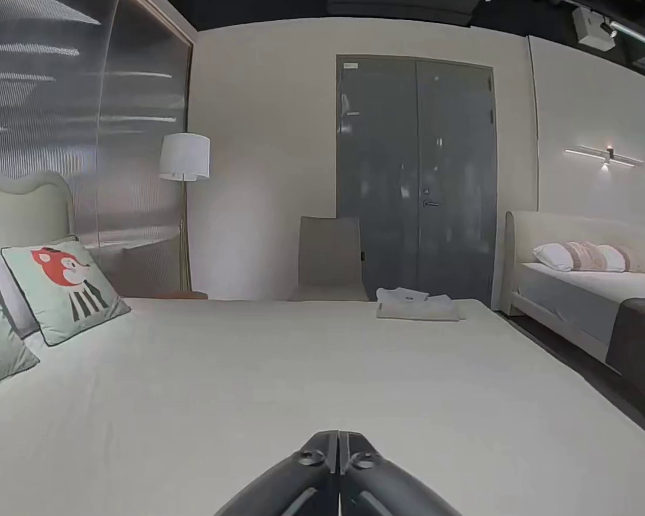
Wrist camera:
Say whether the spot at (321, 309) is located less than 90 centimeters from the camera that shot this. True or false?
False.

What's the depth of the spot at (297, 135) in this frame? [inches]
About 111.1 inches.

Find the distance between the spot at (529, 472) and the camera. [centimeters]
About 34.9 centimeters.

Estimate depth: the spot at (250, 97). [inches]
About 110.5 inches.

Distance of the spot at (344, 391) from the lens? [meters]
About 0.633 meters.

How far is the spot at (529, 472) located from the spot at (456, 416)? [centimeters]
About 17.9 centimeters.

